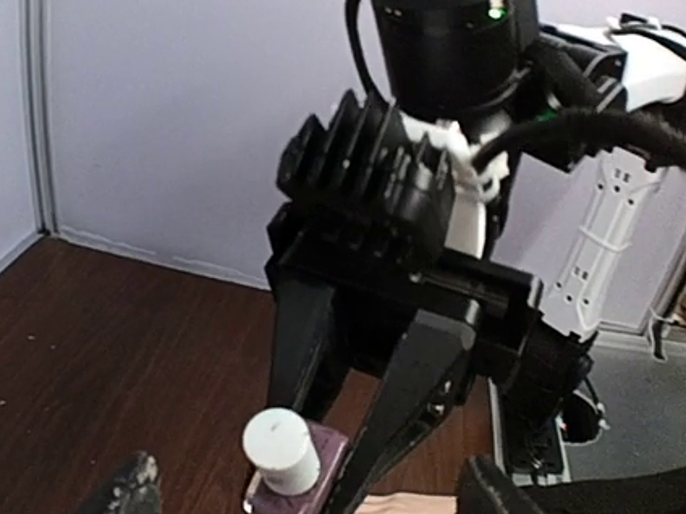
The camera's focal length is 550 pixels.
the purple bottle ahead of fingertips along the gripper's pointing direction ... 2 cm
